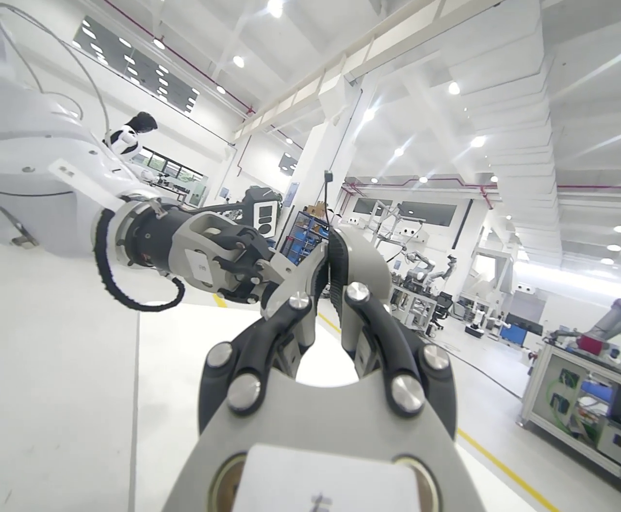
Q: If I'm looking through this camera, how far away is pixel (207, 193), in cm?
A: Approx. 761 cm
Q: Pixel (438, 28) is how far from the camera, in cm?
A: Approx. 317 cm
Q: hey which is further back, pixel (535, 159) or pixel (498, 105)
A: Pixel (535, 159)
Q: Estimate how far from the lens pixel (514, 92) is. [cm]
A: Approx. 343 cm
